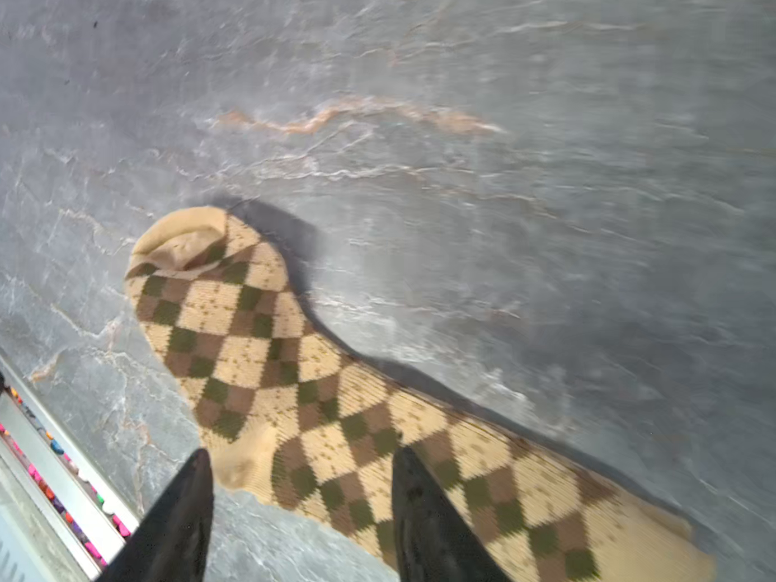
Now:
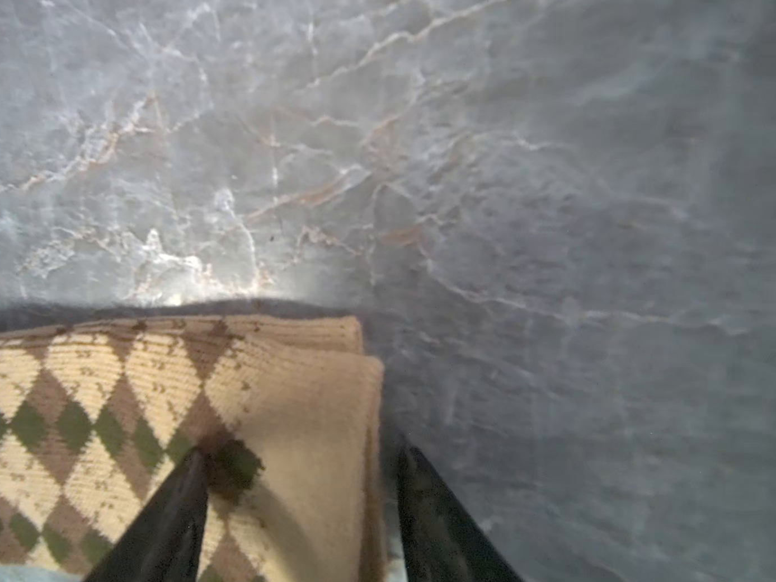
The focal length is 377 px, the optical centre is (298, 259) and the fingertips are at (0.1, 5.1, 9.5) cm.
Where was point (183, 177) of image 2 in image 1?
[531, 348]
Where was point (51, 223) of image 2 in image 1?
[423, 336]
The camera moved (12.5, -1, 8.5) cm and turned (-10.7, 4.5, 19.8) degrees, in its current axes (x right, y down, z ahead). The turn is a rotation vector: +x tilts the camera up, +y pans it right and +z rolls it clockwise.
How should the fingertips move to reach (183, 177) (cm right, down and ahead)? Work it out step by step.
Match in image 1: (531, 348)
Lens distortion: small
With the camera's turn undone = (531, 348) rotated by (10.7, -4.5, -19.8) degrees = (495, 201)
Shift in x = 495 − 183 = 312 px
Pixels from centre = 495 − 298 = 197 px
Depth = (focal length × move right − pixels from centre × move ahead) / shift = (377 × 12.5 − 197 × 8.5) / 312 = (4712.5 − 1674.5) / 312 = 3038 / 312 = 9.7 cm
Right of the camera = (x − centre x) × depth / focal length = (183 − 298) × 9.7 / 377 = -3.0 cm
Down from the camera = (y − centre y) × depth / focal length = (177 − 259) × 9.7 / 377 = -2.1 cm
Offset = (right, down, depth) − fingertips = (-3.0, -2.1, 9.7) − (0.1, 5.1, 9.5) = (-3.1, -7.2, 0.2) cm
Between the fingers? no
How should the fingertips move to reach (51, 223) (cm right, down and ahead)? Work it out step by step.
Match in image 1: (423, 336)
Lens distortion: small
With the camera's turn undone = (423, 336) rotated by (10.7, -4.5, -19.8) degrees = (396, 225)
Shift in x = 396 − 51 = 345 px
Pixels from centre = 396 − 298 = 98 px
Depth = (focal length × move right − pixels from centre × move ahead) / shift = (377 × 12.5 − 98 × 8.5) / 345 = (4712.5 − 833) / 345 = 3879.5 / 345 = 11.2 cm
Right of the camera = (x − centre x) × depth / focal length = (51 − 298) × 11.2 / 377 = -7.3 cm
Down from the camera = (y − centre y) × depth / focal length = (223 − 259) × 11.2 / 377 = -1.1 cm
Offset = (right, down, depth) − fingertips = (-7.3, -1.1, 11.2) − (0.1, 5.1, 9.5) = (-7.4, -6.2, 1.7) cm
Between the fingers? no
